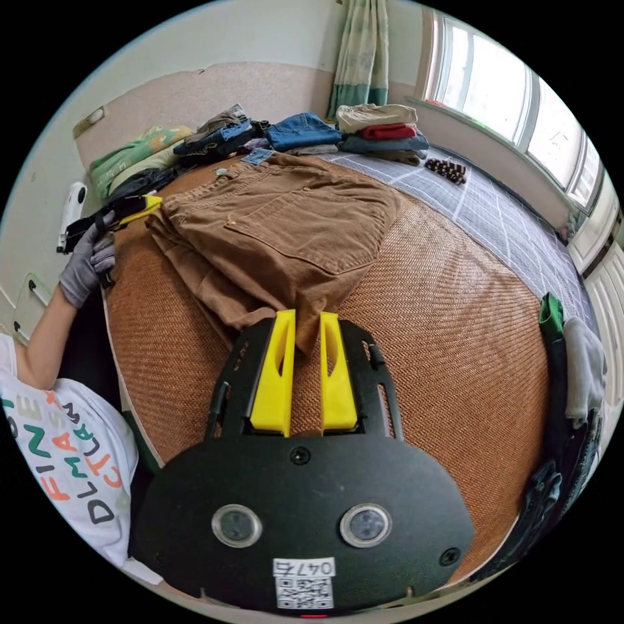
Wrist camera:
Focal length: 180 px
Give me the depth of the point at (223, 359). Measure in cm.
23.7 centimeters.
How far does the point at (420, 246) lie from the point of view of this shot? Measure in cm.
37.9 centimeters.
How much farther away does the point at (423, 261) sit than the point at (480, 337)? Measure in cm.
7.5 centimeters.
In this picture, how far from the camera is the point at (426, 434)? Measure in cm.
20.4 centimeters.
